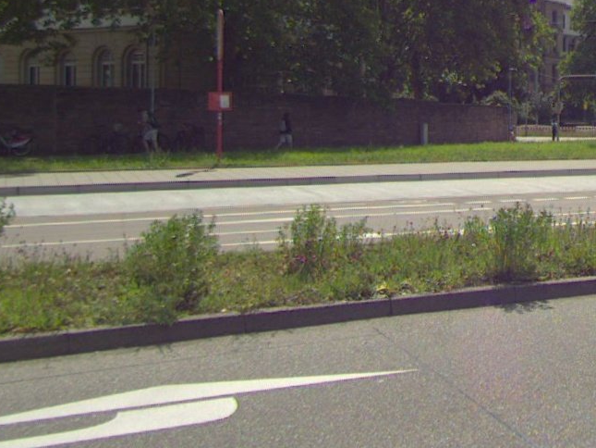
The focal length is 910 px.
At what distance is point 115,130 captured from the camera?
114ft

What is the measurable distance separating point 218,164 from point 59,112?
45.4ft

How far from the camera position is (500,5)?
4301 centimetres

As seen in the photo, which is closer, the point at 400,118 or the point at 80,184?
the point at 80,184

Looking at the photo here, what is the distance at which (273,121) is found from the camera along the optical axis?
37439 mm

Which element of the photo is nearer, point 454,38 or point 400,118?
point 454,38

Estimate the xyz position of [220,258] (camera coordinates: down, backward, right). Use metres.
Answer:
(0.26, -7.97, -0.60)

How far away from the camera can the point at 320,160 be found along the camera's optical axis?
22.5 metres

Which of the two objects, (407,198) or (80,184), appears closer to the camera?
(407,198)

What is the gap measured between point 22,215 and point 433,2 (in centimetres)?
2904

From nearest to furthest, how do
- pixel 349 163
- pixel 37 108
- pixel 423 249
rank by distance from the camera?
pixel 423 249, pixel 349 163, pixel 37 108

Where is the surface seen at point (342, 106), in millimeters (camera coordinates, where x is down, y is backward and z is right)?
(-5228, -43457, 2069)

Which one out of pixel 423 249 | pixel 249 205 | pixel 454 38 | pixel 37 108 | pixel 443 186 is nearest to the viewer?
pixel 423 249

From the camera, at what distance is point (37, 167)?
21260 mm

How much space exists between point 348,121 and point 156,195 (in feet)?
89.4

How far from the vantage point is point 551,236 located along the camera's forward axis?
7809mm

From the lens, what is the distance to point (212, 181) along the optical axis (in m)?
19.6

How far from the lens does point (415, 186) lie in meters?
18.3

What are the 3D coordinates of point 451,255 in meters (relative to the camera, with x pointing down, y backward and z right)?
(0.27, -7.68, 1.28)

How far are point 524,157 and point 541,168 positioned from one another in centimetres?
124

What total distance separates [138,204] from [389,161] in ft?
25.2

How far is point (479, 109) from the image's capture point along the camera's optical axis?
5410 centimetres

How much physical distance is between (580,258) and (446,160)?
15009 mm
